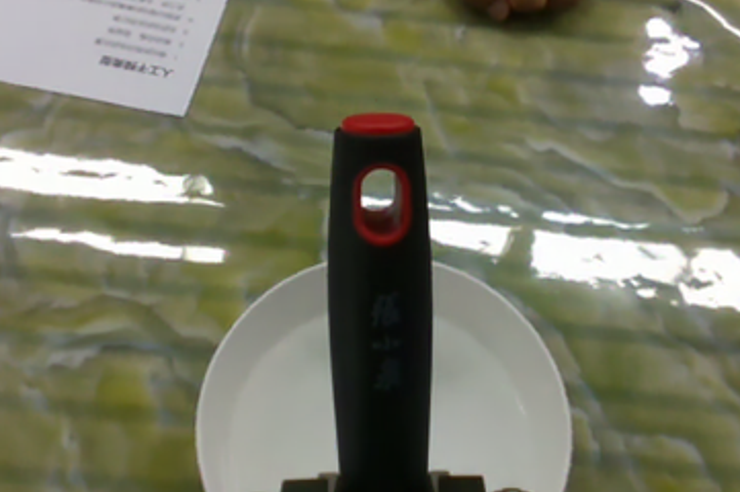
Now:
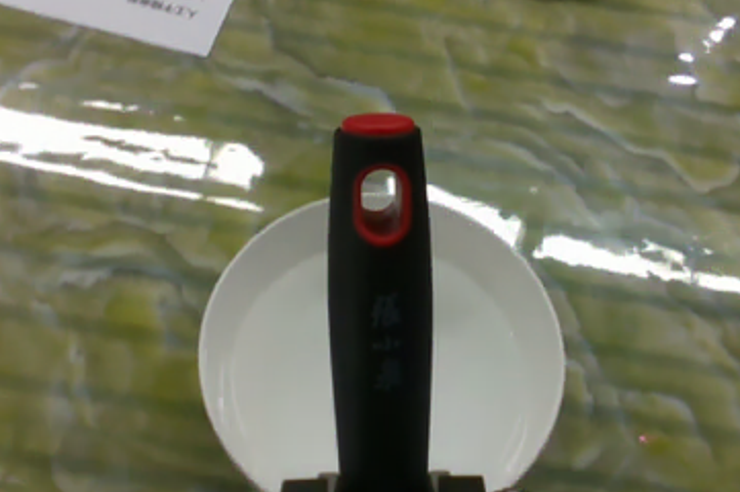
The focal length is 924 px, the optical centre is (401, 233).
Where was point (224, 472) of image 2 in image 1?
out of view
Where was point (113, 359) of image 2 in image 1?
[107, 442]
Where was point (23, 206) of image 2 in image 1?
[5, 286]
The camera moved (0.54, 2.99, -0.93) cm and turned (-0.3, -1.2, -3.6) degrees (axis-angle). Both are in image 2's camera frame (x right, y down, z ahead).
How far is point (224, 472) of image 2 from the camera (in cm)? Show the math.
In image 1: out of view, so can't triangulate
Depth: about 49.9 cm
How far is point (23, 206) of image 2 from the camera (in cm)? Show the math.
In image 1: (5, 286)
Lens distortion: small
Corrected for the turn = (5, 286) rotated by (0.3, 1.2, 3.6) degrees = (25, 257)
Disparity in y = 257 - 206 = 51 px
Pixels from centre = 257 - 233 = 24 px
Depth = (focal length * move down - pixels from centre * move ahead) / disparity = (924 * 2.99 - 24 * (-0.93)) / 51 = (2762.76 - (-22.32)) / 51 = 2785.08 / 51 = 54.6 cm
